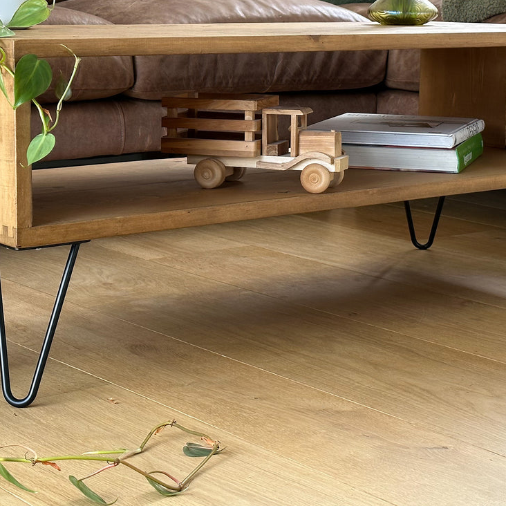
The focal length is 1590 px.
Next: overall length of the wooden toy truck at (250, 140).
0.33m.
Which is farther away in this picture, the leather seat cushion at (235, 65) or the white hardcover book at (402, 130)?
The leather seat cushion.
length the white hardcover book at (402, 130) please
0.32m.
How far into the scene is the wooden toy truck at (250, 140), counting from the camera?
2.76m.
